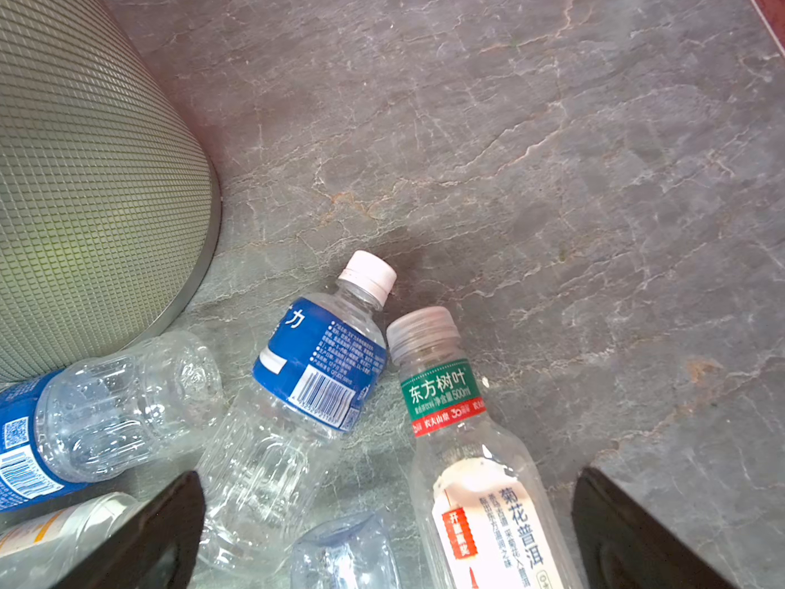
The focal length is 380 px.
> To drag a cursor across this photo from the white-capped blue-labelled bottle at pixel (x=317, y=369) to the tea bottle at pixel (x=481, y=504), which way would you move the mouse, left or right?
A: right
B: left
A: right
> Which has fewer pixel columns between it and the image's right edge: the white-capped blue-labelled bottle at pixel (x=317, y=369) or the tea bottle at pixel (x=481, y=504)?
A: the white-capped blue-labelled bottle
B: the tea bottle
B: the tea bottle
